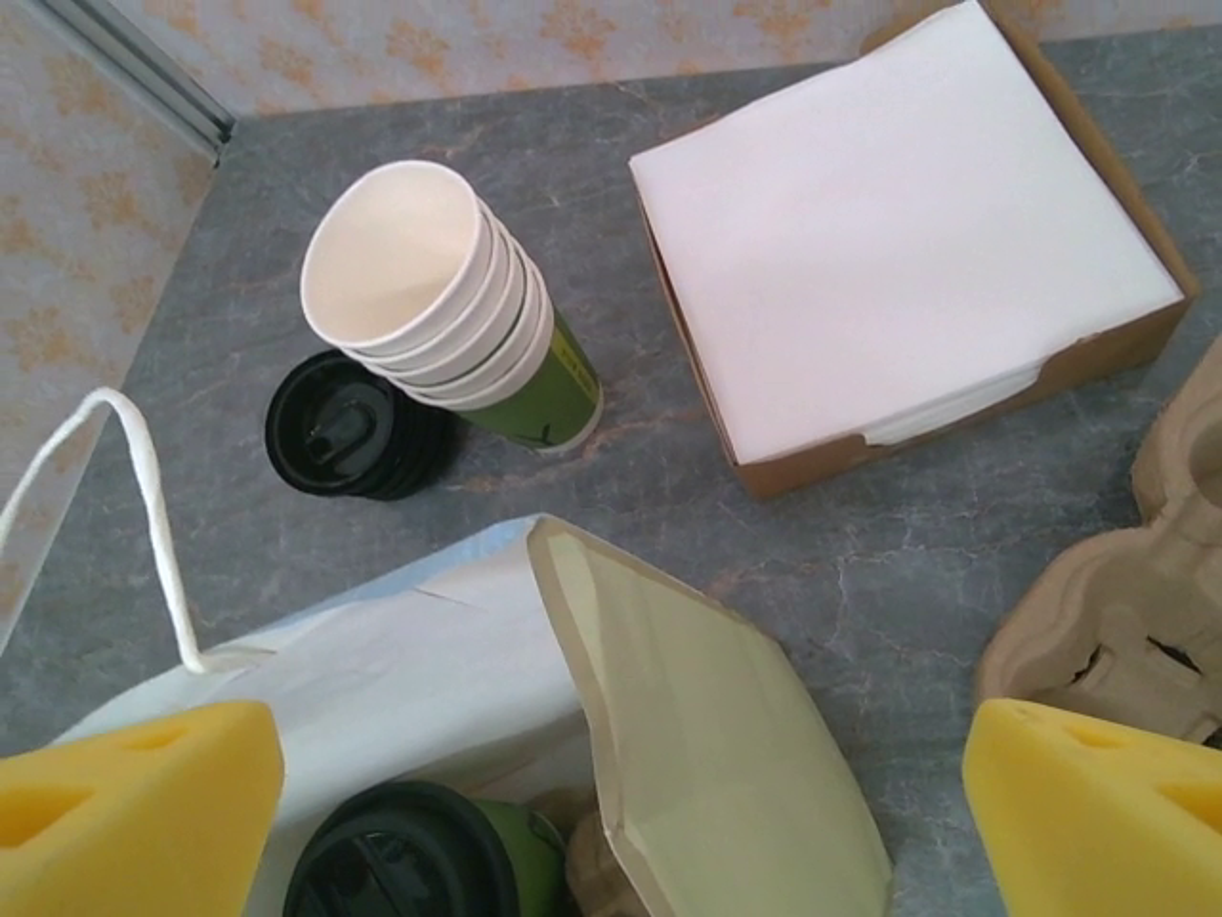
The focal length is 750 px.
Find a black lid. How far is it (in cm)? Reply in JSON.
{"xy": [340, 434], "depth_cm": 45.3}
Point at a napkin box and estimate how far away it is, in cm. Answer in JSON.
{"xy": [1131, 344], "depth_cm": 32.9}
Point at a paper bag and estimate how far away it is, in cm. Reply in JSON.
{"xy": [524, 658], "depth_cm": 22.7}
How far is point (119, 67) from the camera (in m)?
0.65
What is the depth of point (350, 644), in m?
0.17
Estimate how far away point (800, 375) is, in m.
0.36
